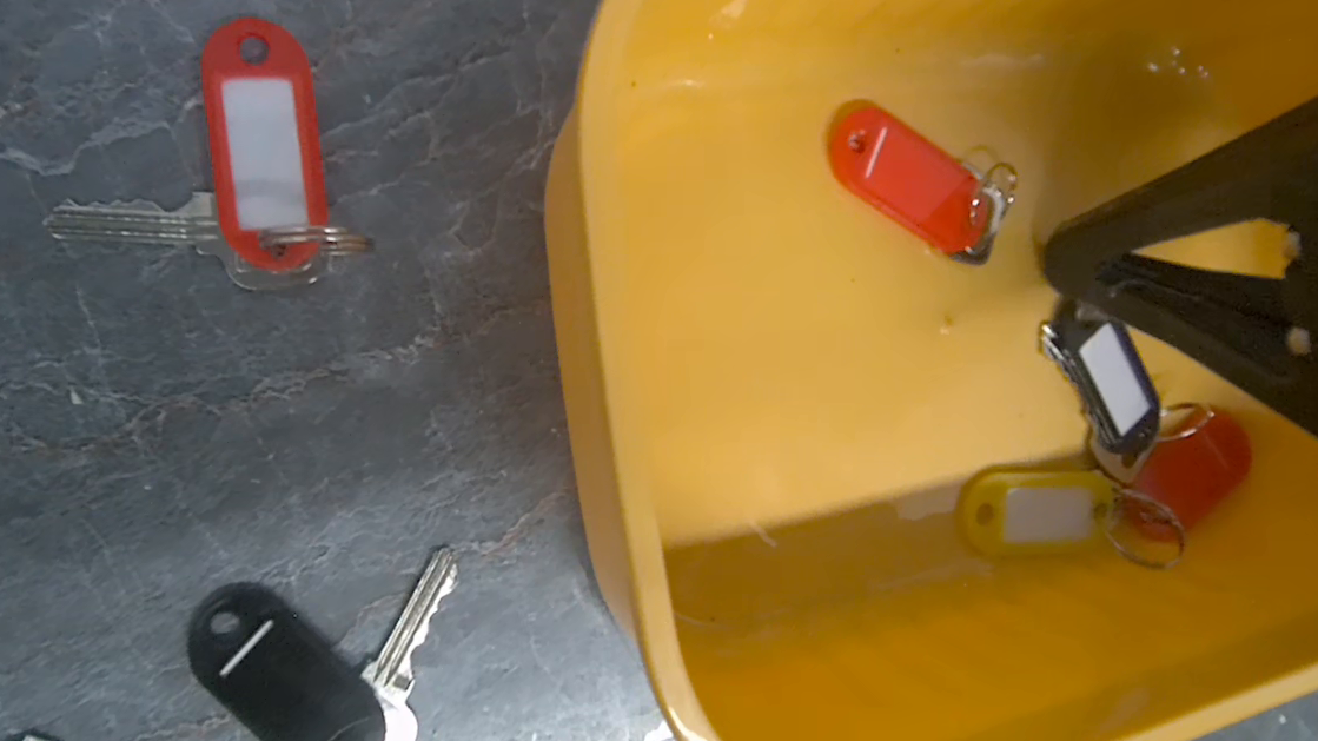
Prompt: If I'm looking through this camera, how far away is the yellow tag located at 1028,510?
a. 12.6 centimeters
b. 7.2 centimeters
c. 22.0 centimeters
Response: c. 22.0 centimeters

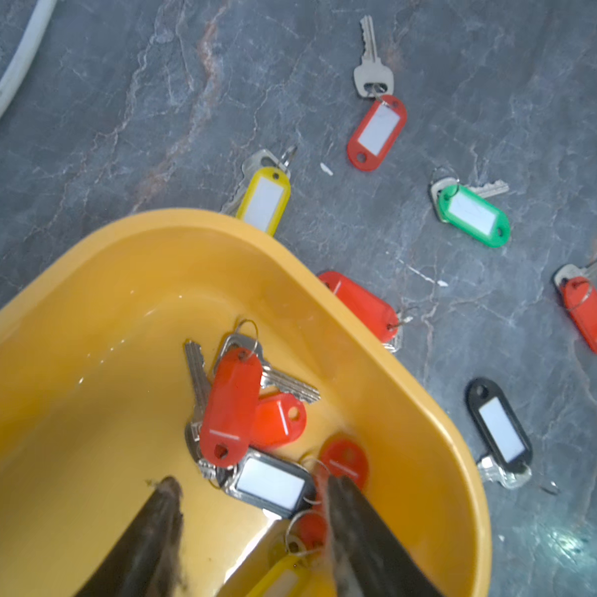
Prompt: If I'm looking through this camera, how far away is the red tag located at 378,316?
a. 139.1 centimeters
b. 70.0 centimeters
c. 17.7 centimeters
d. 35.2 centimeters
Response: c. 17.7 centimeters

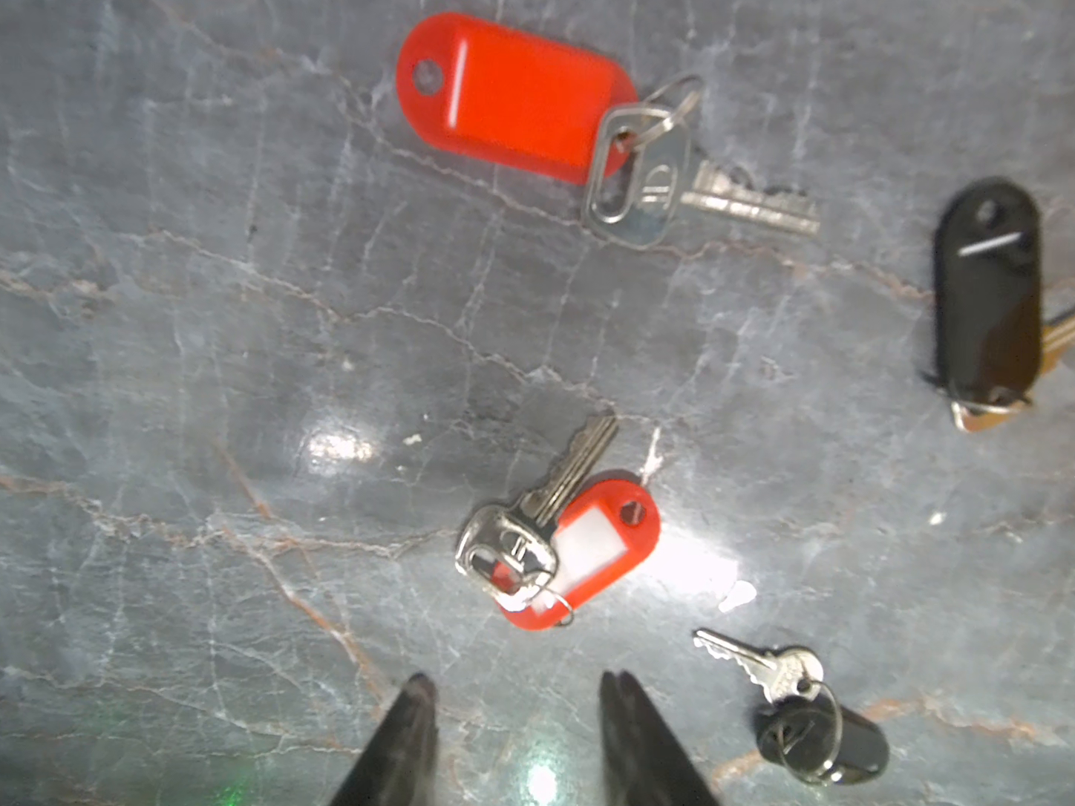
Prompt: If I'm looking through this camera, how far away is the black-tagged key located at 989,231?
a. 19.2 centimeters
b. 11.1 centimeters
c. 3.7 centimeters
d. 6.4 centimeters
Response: b. 11.1 centimeters

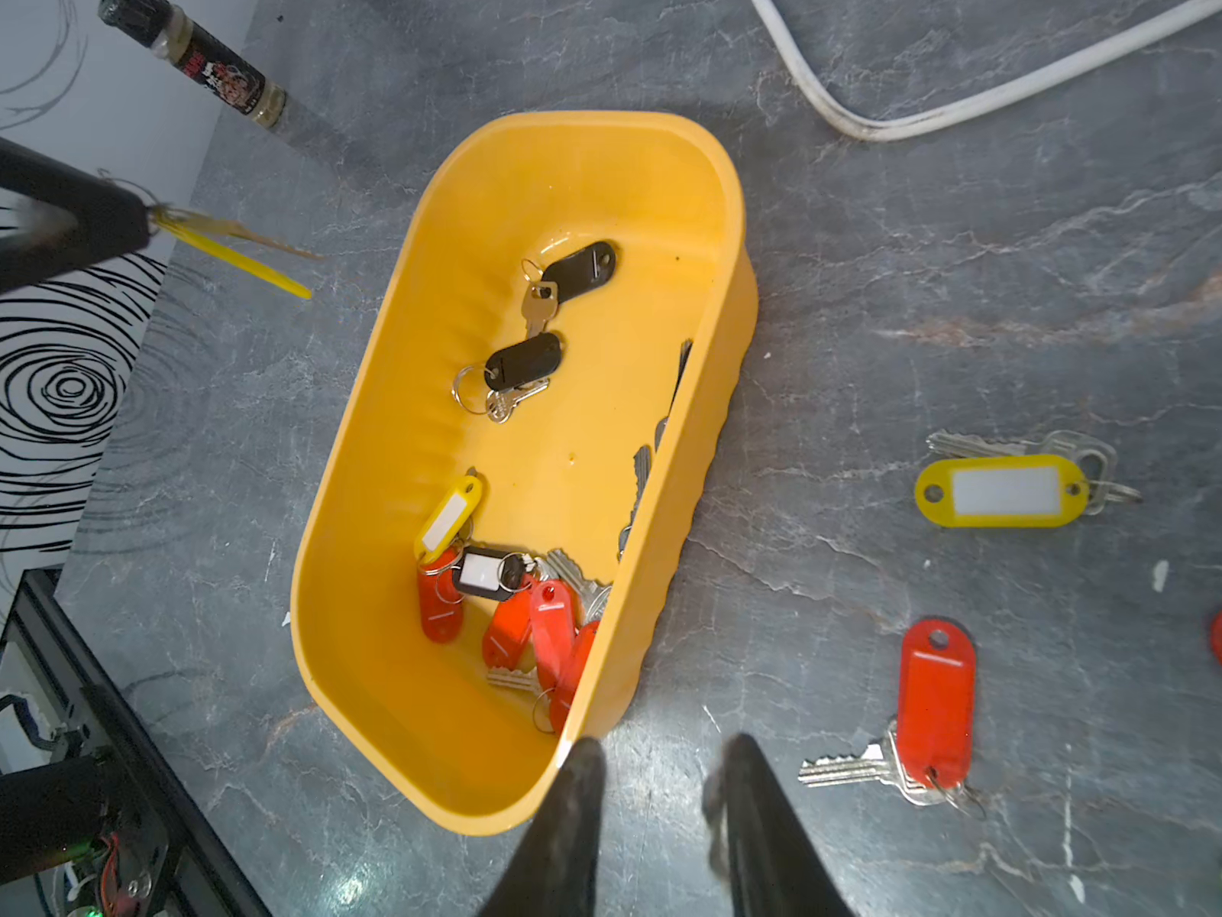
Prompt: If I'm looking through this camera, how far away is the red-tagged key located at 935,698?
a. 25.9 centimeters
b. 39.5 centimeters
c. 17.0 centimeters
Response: c. 17.0 centimeters

